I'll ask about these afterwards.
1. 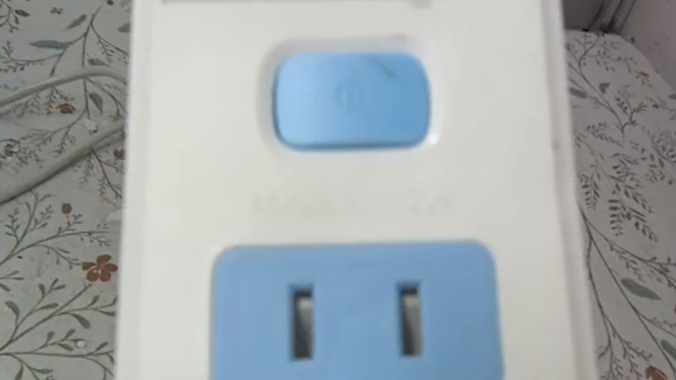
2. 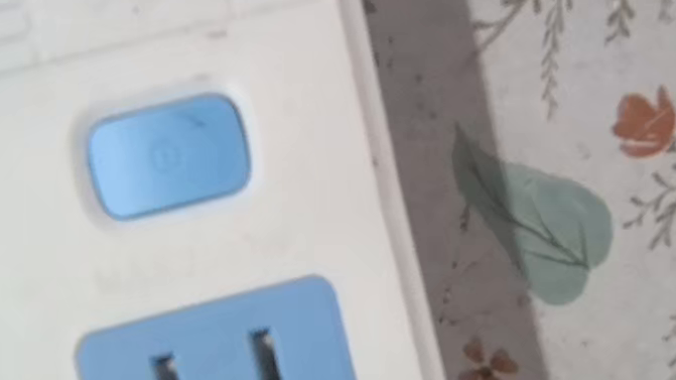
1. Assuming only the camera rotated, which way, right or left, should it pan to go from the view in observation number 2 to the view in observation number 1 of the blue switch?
left
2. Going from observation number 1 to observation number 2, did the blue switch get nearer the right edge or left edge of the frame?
left edge
